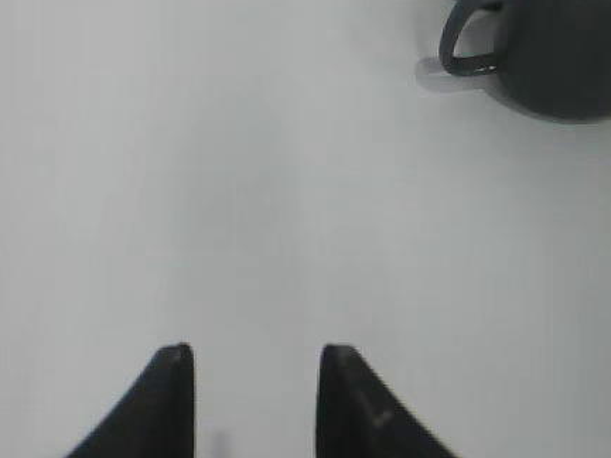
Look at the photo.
> From the camera's view, which way would the gray cup at [589, 13] have to be slid to move it away from the gripper, left or right?
Right
> Seen from the wrist camera, if the arm fetches the gray cup at [589, 13] and brings it back to the gripper's starting point, is the trip out a move to the left?
No
